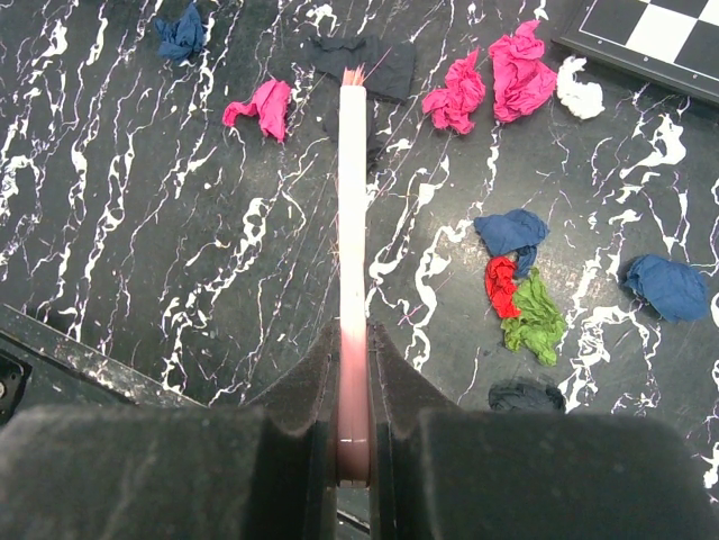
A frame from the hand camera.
### What distance is pixel (422, 251) from the camera at?
Approximately 37.6 cm.

### Could you work out the distance between pixel (409, 307) and pixel (96, 281)?
Approximately 32.3 cm.

### Of pixel (579, 62) and pixel (96, 281), which has the smaller depth?
Pixel (579, 62).

### How far does the camera sit from pixel (135, 200)?
Approximately 44.4 cm.

### Is pixel (409, 307) at less than 70 cm from the camera? Write 1 for yes and 0 for no.
1

### Please tell me the depth of pixel (218, 210) as seen from the camera.
Approximately 42.2 cm.

### Estimate the camera's range to pixel (652, 379).
Approximately 33.1 cm.

